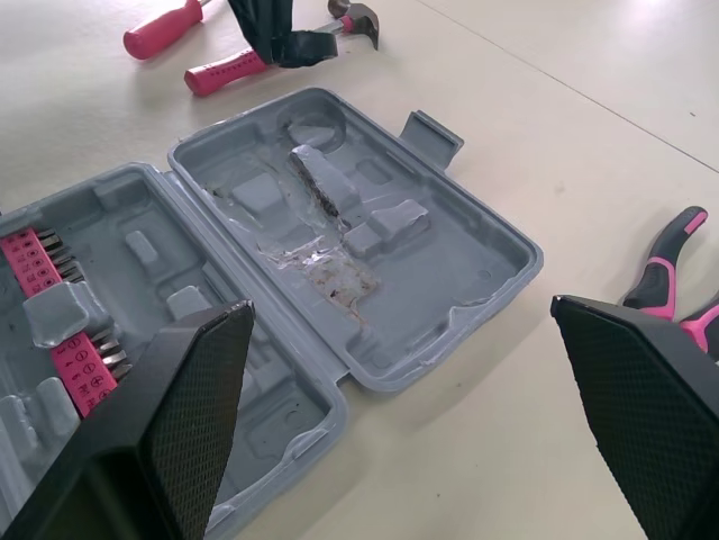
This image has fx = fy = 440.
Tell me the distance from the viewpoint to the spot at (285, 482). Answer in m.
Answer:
Around 0.158 metres.
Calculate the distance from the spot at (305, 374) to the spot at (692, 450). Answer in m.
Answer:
Roughly 0.147 metres.
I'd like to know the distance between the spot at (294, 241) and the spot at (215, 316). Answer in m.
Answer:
Approximately 0.163 metres.
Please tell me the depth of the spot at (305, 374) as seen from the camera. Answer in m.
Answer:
Somewhere near 0.188 metres.
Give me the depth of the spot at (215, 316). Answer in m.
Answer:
Close to 0.087 metres.
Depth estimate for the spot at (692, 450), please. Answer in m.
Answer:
Looks like 0.060 metres.
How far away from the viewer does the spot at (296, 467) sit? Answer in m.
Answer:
Approximately 0.162 metres.
